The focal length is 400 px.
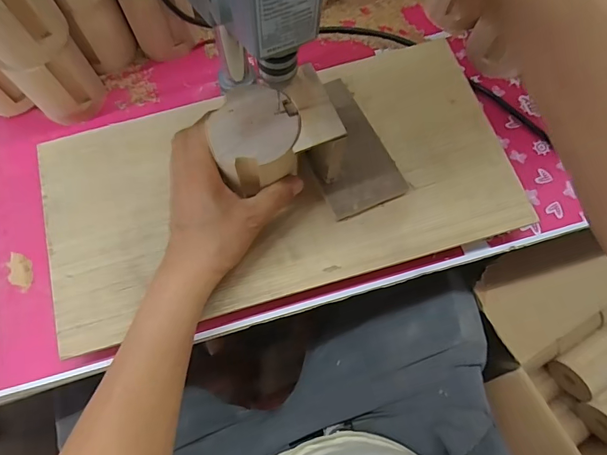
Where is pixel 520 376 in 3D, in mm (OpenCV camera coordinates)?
(272, 189, 533)

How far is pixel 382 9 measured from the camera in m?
0.528

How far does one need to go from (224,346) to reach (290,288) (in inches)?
27.07

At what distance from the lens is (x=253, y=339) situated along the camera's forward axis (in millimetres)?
1029

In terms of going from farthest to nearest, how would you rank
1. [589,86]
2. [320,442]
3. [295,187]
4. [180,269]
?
1. [320,442]
2. [295,187]
3. [180,269]
4. [589,86]

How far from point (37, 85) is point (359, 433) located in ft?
1.703

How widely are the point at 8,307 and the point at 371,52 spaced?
51.4 centimetres

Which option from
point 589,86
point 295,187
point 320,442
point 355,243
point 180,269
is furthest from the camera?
point 320,442

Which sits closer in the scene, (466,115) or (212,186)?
(212,186)

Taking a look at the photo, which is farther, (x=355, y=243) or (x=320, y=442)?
(x=320, y=442)

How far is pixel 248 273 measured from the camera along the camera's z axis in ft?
1.311

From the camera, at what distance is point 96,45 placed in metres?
0.451

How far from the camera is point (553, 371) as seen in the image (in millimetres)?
757

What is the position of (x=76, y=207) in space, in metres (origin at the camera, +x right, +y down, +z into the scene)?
(-0.244, -0.022, 0.413)

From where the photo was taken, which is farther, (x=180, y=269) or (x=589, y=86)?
(x=180, y=269)

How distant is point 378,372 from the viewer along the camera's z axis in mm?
494

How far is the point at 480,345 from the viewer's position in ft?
1.664

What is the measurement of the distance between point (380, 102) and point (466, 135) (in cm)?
10.0

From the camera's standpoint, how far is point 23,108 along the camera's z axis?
0.462 metres

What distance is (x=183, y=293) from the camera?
0.322 meters

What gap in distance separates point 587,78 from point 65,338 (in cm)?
45.0

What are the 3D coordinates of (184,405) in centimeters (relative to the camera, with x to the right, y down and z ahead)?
(-15.5, 23.3, 51.4)

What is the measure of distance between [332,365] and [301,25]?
412mm
